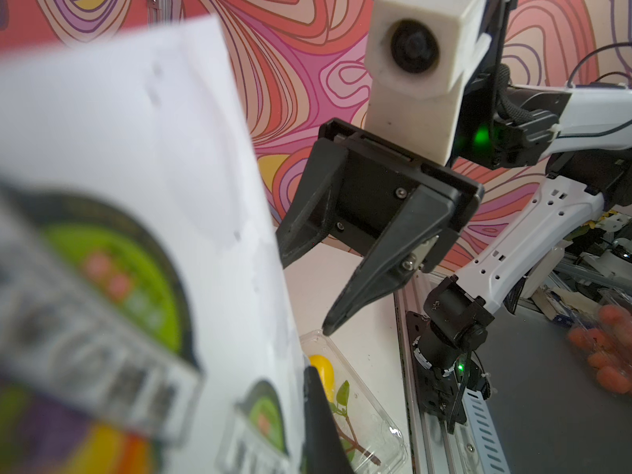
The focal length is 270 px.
> Estimate the distance from the camera to pixel (479, 192). I need it in inches.
5.9 inches.
> 50 inches — is pixel (570, 70) closer than that to the camera?
Yes.
> Depth reading at pixel (419, 258) in inches?
6.6 inches.
> Let me know the depth of pixel (479, 39). I need it in inches.
4.5 inches.
> Could you check which is nearer to the camera, pixel (409, 87) or pixel (382, 136)?
Pixel (409, 87).
